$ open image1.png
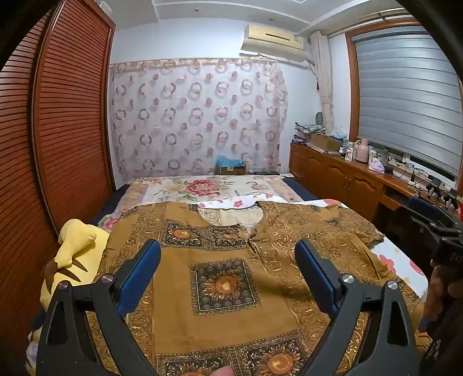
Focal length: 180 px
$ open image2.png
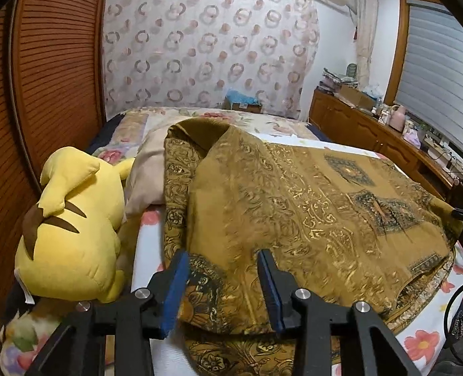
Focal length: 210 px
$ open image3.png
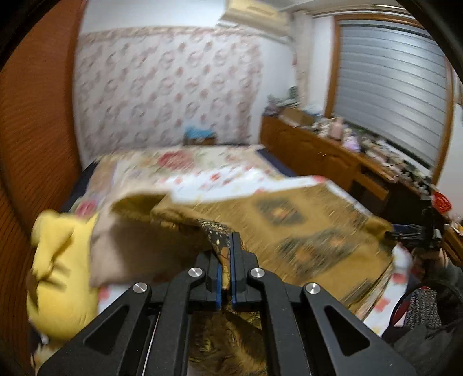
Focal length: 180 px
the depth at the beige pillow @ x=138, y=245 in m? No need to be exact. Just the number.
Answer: 0.2
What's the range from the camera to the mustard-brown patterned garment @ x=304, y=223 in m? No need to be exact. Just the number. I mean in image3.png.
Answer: 0.3
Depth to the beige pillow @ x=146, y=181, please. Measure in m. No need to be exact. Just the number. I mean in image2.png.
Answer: 0.2
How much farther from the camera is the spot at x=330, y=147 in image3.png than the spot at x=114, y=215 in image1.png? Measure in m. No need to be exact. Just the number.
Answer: 0.5
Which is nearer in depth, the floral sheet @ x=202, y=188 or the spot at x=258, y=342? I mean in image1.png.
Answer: spot at x=258, y=342
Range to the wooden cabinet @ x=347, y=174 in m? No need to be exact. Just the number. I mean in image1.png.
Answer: 1.3
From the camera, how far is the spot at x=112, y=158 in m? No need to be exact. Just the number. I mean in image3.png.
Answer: 1.1
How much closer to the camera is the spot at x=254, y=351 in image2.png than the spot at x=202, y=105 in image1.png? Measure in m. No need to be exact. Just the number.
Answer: 1.7
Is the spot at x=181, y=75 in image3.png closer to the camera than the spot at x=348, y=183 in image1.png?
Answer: nope
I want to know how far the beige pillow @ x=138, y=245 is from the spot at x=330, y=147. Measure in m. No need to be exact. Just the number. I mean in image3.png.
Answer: 1.6
